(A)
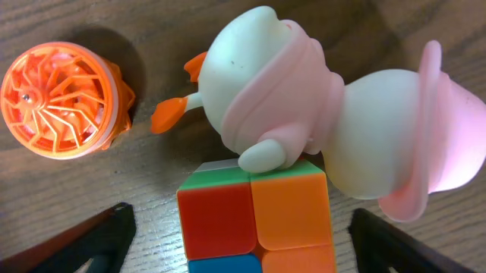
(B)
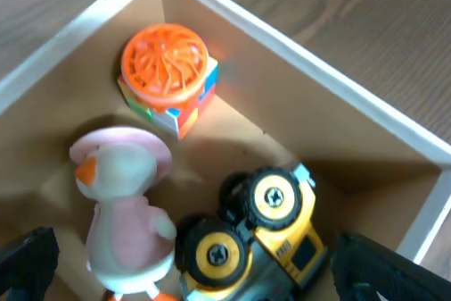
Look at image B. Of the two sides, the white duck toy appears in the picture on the left.
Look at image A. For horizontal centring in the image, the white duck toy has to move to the left.
